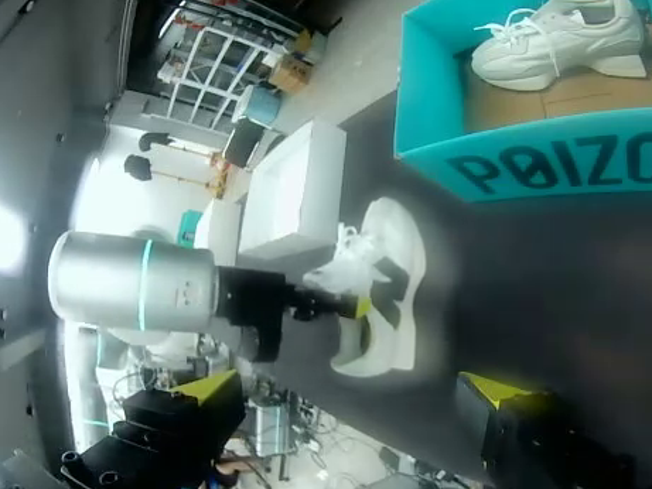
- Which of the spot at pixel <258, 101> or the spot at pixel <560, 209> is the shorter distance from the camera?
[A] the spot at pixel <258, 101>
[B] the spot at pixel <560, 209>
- [B] the spot at pixel <560, 209>
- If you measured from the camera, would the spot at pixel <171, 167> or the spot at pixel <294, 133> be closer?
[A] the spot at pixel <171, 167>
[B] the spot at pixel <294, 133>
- [B] the spot at pixel <294, 133>
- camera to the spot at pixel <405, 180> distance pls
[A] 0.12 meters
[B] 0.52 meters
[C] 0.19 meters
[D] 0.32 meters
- [B] 0.52 meters
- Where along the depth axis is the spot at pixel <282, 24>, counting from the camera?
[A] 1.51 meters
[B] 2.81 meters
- [B] 2.81 meters
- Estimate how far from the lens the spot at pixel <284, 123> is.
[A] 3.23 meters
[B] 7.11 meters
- [A] 3.23 meters
